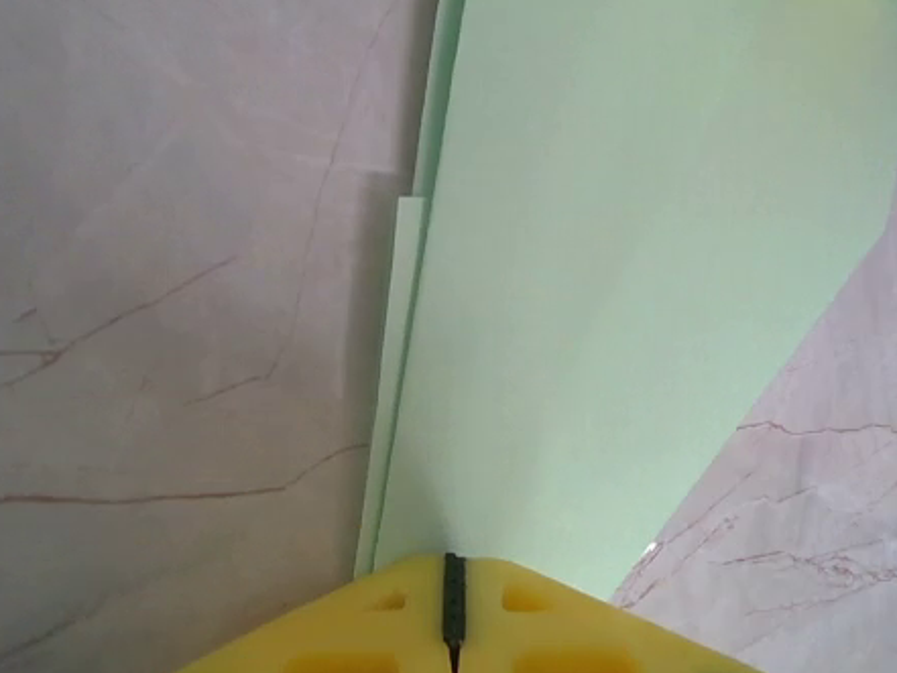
From the fingertips, how would one move along the gripper's axes to arrive at the pale green paper at (684, 82) in centimetres? Just the number. Use signs: + is left and up and forward. Answer: -2.9, 5.3, 3.5
